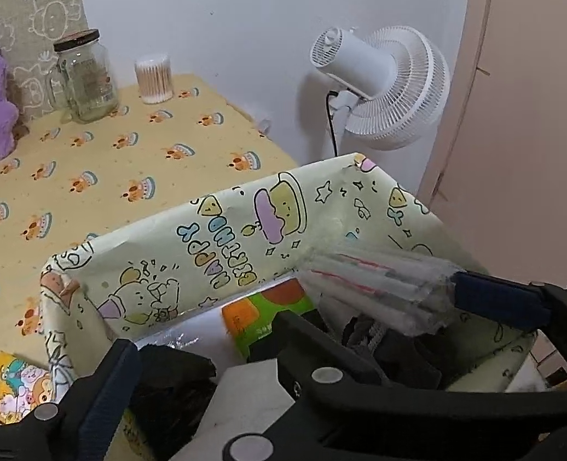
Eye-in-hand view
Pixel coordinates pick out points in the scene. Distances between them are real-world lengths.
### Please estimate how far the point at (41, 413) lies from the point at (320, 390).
6.9 cm

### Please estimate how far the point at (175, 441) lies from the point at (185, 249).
9.9 cm

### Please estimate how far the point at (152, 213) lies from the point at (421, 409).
28.7 cm

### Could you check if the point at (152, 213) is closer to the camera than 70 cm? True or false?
true

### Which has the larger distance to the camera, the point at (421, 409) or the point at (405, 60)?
the point at (405, 60)

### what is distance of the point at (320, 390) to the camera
6.6 cm

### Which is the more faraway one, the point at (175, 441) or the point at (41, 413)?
the point at (175, 441)

